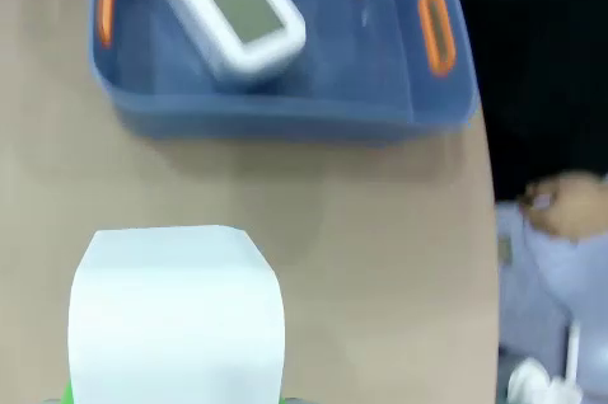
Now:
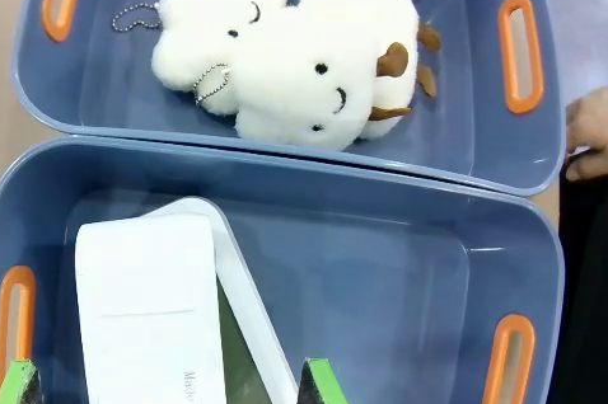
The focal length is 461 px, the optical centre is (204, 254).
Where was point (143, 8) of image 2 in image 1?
out of view
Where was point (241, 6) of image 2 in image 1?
out of view
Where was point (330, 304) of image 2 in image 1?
[302, 13]
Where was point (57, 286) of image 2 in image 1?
[119, 8]
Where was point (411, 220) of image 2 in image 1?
out of view
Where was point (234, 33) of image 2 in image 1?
out of view
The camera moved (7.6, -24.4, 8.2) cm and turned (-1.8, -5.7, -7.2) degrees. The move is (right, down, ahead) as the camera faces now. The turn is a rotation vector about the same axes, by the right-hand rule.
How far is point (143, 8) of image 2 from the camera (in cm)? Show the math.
Match in image 1: out of view, so can't triangulate
Estimated depth ≈ 27.5 cm
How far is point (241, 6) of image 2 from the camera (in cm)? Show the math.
Match in image 1: out of view, so can't triangulate
Estimated depth ≈ 22.3 cm
